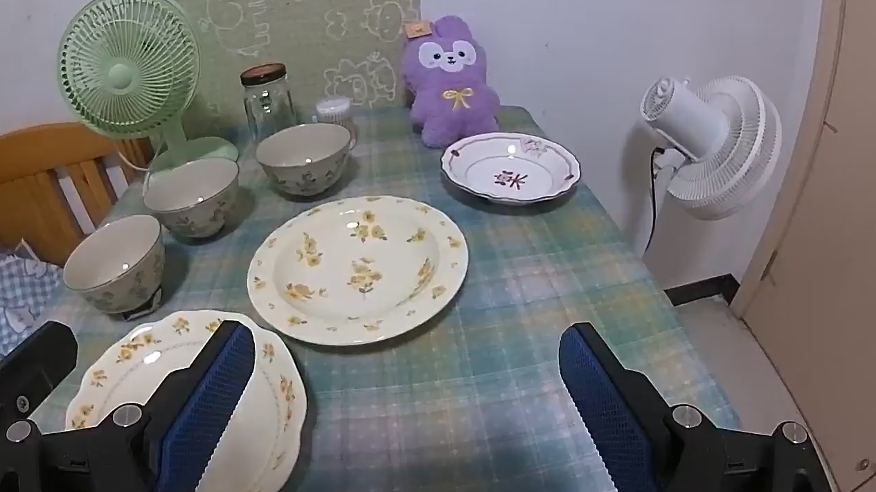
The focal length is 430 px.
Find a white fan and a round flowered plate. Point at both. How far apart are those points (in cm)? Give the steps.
White fan: pixel (721, 131), depth ≈ 59.9 cm
Round flowered plate: pixel (356, 272), depth ≈ 41.7 cm
Gap across the image ≈ 64.5 cm
Depth gap = 59.9 - 41.7 = 18.2 cm
Straight-line distance = √(gap across the image² + depth gap²) = √(64.5² + 18.2²) = 67.0 cm
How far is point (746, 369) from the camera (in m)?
0.929
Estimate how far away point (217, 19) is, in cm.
64.4
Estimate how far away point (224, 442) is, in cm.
26.5
